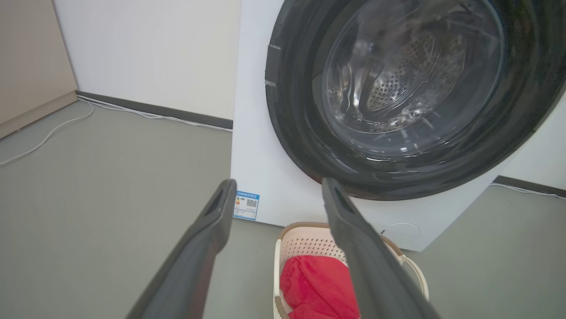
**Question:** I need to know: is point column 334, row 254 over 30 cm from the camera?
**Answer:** yes

